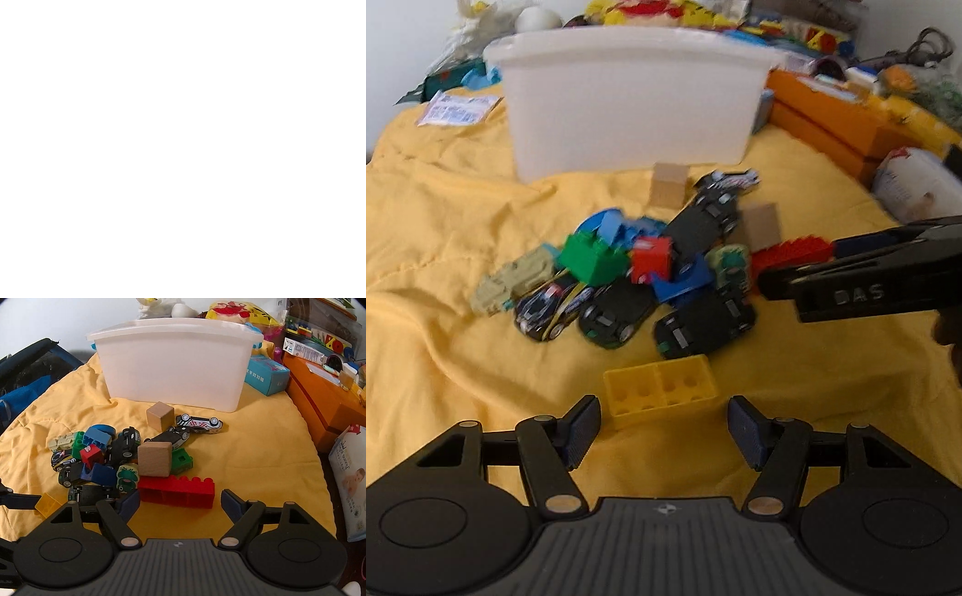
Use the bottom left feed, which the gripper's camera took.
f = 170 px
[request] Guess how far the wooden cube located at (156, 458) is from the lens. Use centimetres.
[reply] 15.8 centimeters.
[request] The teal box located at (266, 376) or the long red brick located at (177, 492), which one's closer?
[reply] The long red brick.
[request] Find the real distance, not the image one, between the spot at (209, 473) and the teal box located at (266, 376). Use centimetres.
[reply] 26.8 centimeters.
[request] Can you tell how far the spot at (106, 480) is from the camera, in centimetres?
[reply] 16.4 centimeters.
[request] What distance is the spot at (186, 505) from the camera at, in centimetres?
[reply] 16.4 centimeters.
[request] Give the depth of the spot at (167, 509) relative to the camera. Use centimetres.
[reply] 16.5 centimeters.
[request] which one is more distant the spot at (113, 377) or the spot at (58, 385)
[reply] The spot at (58, 385).
